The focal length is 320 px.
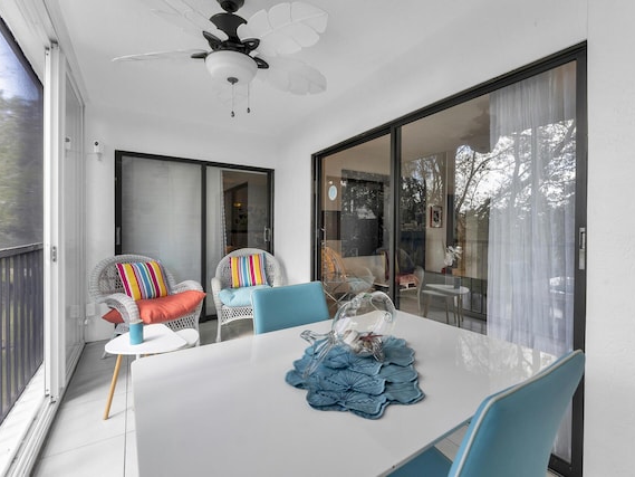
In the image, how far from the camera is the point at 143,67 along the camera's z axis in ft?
8.99

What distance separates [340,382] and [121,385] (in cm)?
237

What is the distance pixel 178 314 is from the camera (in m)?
3.02

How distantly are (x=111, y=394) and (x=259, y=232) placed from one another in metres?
2.77

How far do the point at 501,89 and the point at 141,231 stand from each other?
3.83m

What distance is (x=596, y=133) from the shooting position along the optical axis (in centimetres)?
141

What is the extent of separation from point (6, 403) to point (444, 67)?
3467mm

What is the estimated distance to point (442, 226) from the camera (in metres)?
2.28

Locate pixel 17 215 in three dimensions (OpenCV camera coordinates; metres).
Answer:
(-1.78, -0.14, 1.99)

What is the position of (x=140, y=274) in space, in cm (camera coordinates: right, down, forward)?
(-180, 36, 336)

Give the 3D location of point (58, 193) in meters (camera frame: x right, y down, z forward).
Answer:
(-1.69, -0.29, 2.19)

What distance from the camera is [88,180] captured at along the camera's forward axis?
11.6ft

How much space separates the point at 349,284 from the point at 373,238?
618mm

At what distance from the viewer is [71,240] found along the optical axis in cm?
284

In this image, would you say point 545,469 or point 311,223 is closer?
point 545,469

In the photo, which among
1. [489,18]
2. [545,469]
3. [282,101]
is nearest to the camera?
[545,469]

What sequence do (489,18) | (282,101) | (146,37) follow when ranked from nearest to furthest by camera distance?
(489,18) < (146,37) < (282,101)

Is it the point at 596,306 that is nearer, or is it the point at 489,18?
the point at 596,306

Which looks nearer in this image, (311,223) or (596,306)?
(596,306)

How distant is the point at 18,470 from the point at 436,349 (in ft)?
6.56

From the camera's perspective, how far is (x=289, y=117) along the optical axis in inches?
152

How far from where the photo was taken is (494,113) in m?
1.94

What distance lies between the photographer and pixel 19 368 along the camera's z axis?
7.29 feet
